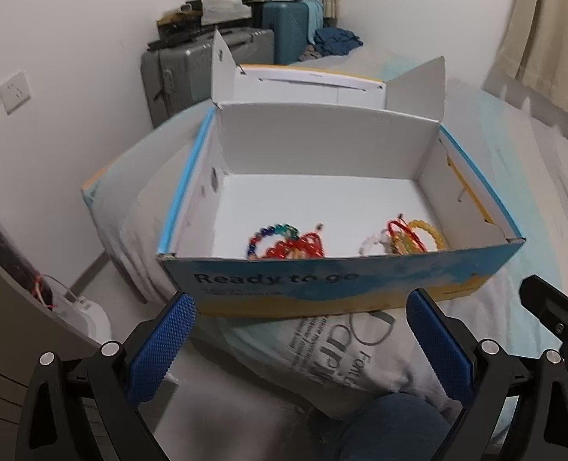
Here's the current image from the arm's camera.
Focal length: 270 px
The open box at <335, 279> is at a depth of 20 centimeters.
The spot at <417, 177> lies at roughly 41 centimeters from the camera.
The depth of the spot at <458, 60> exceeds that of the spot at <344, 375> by 61 centimeters.
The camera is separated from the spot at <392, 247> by 31 centimeters.
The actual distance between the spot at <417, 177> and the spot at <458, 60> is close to 105 centimeters.
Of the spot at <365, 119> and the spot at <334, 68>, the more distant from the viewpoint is the spot at <334, 68>.
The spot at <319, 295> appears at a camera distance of 22 centimeters.
